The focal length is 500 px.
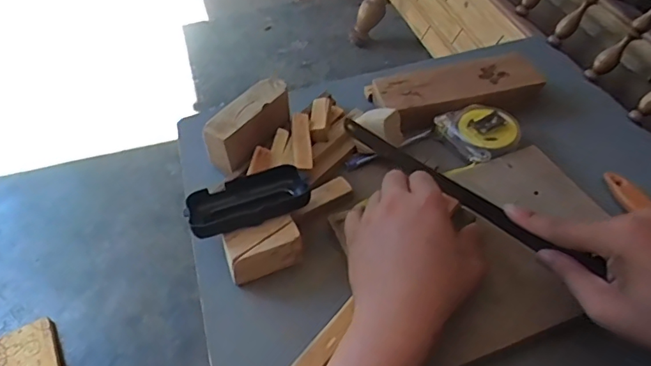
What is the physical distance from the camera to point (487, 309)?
1.340ft

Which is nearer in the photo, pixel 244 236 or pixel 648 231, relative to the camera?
pixel 648 231

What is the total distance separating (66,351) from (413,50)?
119.0 cm

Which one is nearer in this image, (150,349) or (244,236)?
(244,236)

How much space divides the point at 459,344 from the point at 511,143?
21.3 cm

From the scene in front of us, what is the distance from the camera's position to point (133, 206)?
118.1cm

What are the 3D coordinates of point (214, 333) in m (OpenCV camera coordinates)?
(-0.093, 0.124, 0.408)

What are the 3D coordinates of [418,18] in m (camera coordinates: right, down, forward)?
(0.222, -0.405, 1.265)

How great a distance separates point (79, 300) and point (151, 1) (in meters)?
1.53

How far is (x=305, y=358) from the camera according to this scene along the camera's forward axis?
367mm

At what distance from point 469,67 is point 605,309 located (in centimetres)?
31.6

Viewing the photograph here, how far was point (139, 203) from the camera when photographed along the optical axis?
1183mm

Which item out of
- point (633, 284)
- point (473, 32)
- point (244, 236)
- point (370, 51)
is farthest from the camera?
point (370, 51)

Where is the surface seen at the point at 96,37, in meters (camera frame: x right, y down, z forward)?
(-0.951, -0.601, 1.981)

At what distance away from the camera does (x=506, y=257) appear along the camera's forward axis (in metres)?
0.42

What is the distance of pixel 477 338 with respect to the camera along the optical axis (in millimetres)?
397

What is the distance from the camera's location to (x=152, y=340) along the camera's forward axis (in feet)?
3.02

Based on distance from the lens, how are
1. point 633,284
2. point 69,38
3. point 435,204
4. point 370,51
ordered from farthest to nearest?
point 69,38 > point 370,51 > point 435,204 > point 633,284

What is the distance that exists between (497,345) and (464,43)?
34.24 inches

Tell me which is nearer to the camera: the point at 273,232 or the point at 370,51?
the point at 273,232

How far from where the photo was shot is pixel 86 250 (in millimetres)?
1107

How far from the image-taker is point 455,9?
1.16 meters

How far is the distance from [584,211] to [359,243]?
0.685 ft
